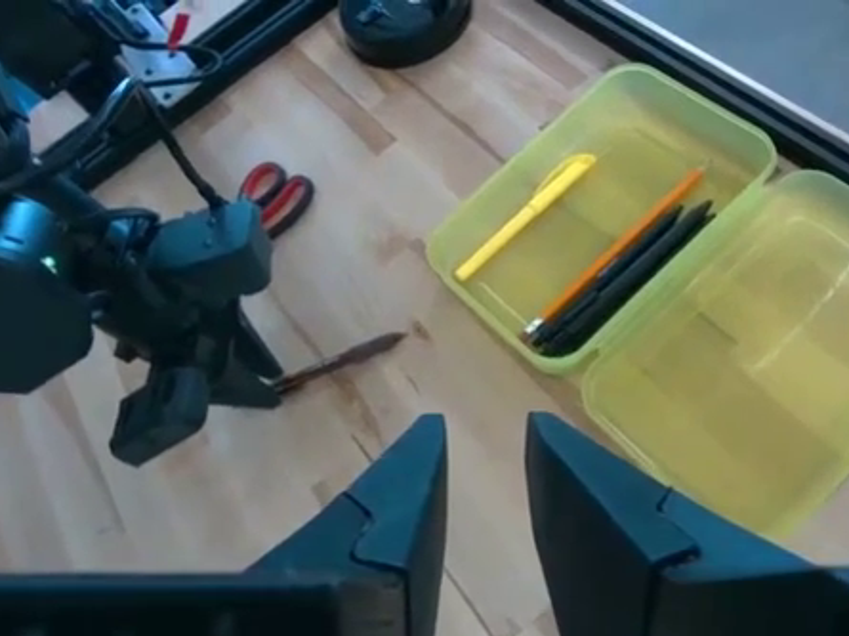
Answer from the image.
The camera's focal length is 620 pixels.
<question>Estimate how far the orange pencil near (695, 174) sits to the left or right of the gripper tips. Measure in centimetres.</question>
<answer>17.1 centimetres to the right</answer>
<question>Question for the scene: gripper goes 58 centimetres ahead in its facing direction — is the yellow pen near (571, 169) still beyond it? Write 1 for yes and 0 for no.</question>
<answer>0</answer>
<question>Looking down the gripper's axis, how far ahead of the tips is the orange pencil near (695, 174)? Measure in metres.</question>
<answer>0.358 metres</answer>
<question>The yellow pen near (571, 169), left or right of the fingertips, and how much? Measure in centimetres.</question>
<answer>8.7 centimetres to the right</answer>
